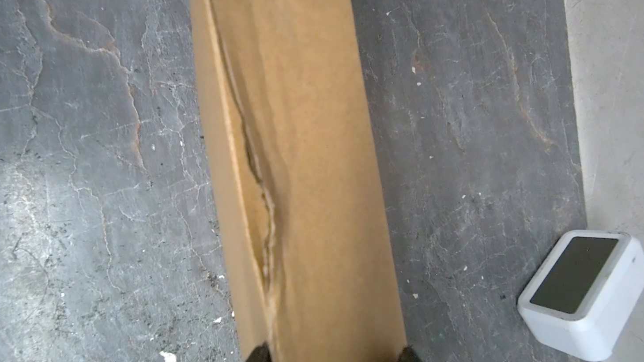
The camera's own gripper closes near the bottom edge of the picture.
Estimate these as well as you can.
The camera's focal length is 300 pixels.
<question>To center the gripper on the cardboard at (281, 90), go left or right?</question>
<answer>left</answer>
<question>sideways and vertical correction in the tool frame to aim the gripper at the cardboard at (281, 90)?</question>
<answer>1.3 cm to the left, 7.4 cm up</answer>
